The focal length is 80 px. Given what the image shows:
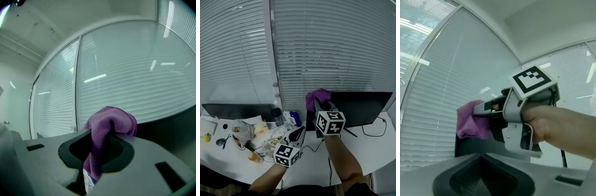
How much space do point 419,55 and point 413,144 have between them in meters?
0.379

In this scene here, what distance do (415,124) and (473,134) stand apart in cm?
23.9

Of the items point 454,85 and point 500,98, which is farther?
point 454,85

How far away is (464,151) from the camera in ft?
0.596

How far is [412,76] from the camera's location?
0.231 meters

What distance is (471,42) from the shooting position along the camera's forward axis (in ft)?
1.964

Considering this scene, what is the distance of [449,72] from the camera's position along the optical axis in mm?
388

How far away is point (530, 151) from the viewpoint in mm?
117

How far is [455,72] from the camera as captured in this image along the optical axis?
41.5 cm

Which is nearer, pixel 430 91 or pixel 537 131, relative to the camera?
pixel 537 131

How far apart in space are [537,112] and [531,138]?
1.69 inches

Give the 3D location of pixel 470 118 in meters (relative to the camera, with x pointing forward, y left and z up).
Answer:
(0.199, 0.071, -0.052)

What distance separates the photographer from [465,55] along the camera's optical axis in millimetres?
505

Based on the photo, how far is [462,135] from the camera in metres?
0.185

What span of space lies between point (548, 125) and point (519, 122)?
4.9cm

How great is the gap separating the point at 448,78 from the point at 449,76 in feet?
0.045

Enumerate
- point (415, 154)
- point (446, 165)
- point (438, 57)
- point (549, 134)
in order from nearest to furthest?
point (446, 165) → point (549, 134) → point (415, 154) → point (438, 57)

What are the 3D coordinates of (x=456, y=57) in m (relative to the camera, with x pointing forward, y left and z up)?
(0.446, 0.231, 0.247)

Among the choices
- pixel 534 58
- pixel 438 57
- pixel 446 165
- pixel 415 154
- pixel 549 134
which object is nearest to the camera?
pixel 446 165

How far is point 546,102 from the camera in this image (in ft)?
0.521

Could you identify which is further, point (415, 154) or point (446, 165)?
point (415, 154)

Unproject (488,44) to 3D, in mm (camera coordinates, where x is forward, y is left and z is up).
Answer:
(798, 80, 542)

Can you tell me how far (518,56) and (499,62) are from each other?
0.819 meters
